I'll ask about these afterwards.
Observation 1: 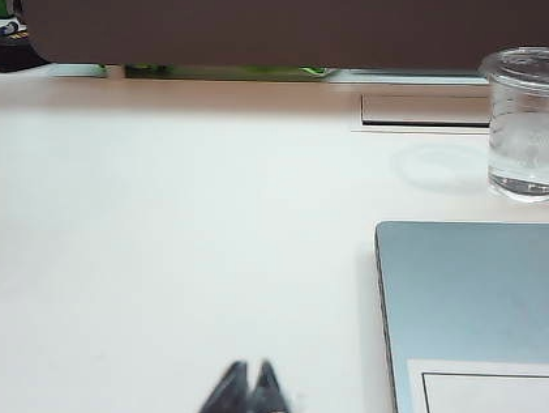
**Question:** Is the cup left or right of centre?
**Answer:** right

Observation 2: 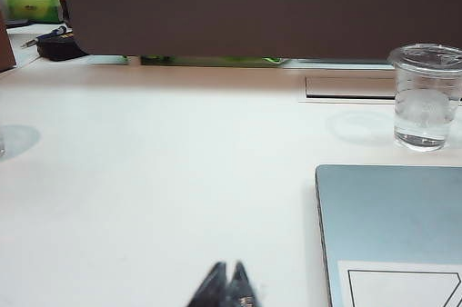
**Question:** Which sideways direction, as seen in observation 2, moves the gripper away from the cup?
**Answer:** left

